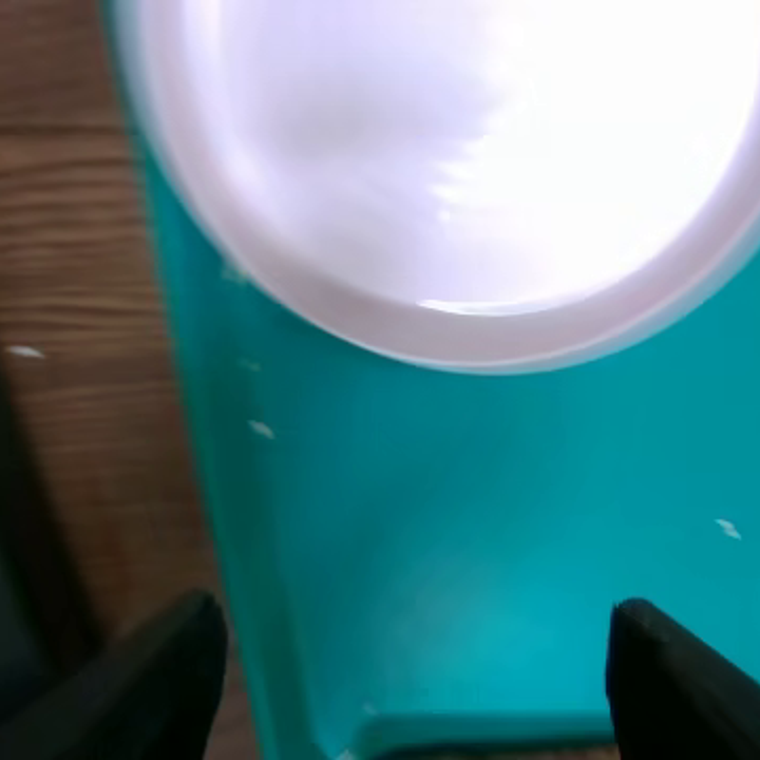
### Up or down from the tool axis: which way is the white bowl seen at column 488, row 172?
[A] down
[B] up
[B] up

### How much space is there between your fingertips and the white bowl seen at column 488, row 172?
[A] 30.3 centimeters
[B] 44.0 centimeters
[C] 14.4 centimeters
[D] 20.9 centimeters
[C] 14.4 centimeters

